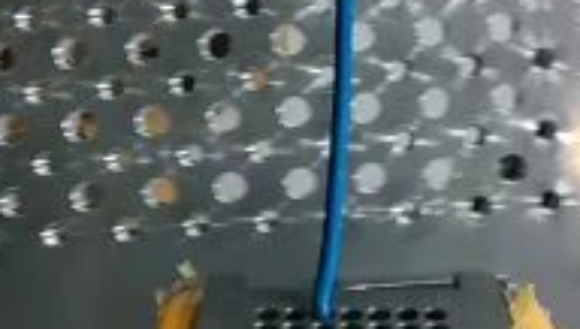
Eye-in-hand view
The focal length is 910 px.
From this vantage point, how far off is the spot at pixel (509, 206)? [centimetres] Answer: 25.4
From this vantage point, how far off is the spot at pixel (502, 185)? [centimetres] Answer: 25.4
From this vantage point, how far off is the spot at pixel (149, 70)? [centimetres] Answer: 25.5
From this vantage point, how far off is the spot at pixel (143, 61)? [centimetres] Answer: 25.6
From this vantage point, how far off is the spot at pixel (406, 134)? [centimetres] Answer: 25.4
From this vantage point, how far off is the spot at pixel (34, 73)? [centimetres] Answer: 25.7
